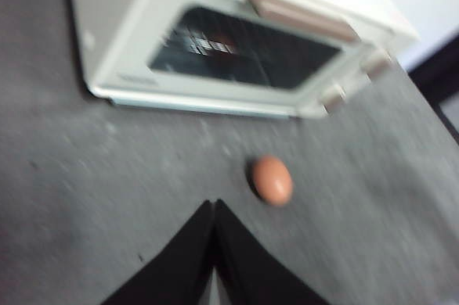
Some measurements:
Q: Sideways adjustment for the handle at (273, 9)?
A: Laterally, the handle at (273, 9) lies away from the gripper tips by 4.6 centimeters right.
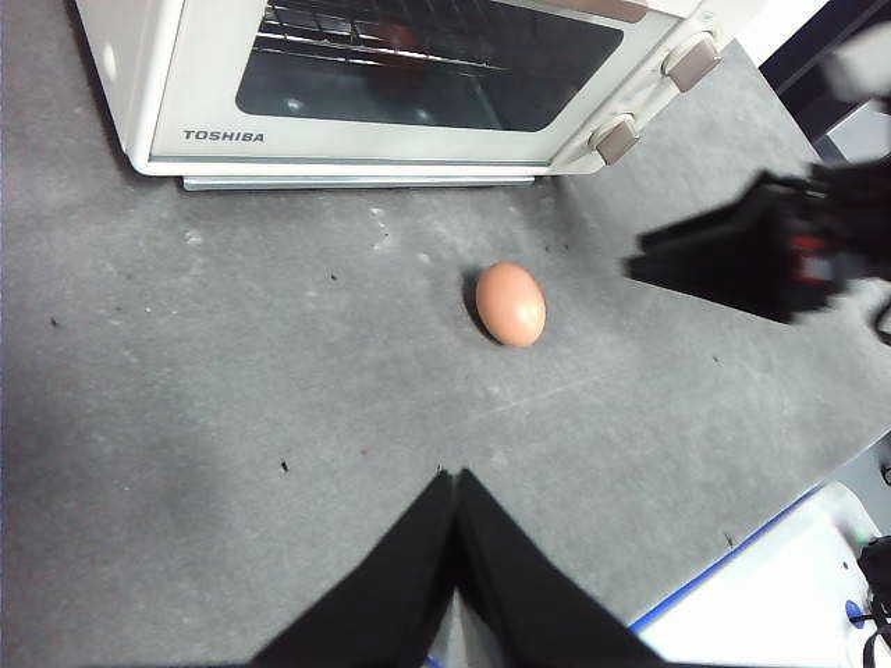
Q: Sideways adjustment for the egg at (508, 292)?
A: Laterally, the egg at (508, 292) lies away from the gripper tips by 3.4 centimeters right.
